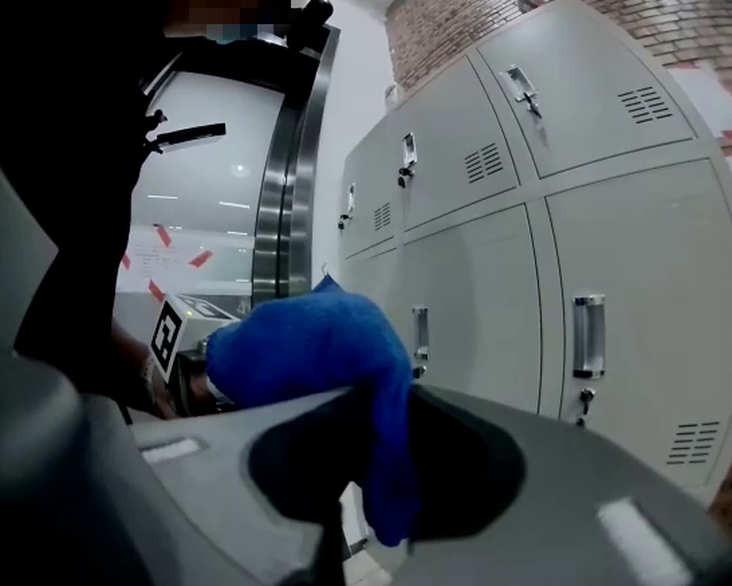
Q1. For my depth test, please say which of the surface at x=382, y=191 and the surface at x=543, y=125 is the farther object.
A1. surface at x=382, y=191

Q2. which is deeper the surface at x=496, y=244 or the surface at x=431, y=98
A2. surface at x=431, y=98

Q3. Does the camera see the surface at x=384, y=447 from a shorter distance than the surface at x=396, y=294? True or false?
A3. True

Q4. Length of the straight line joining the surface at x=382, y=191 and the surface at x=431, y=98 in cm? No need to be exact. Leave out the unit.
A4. 28

